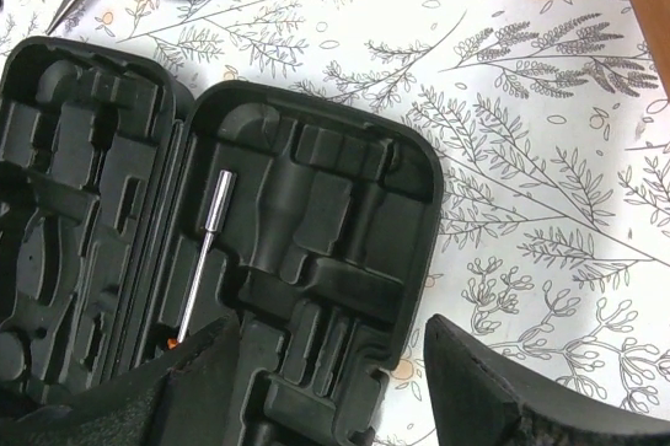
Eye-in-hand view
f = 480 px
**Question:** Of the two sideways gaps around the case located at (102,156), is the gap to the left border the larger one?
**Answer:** no

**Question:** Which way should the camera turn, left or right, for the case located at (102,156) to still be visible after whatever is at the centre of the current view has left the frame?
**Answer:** left

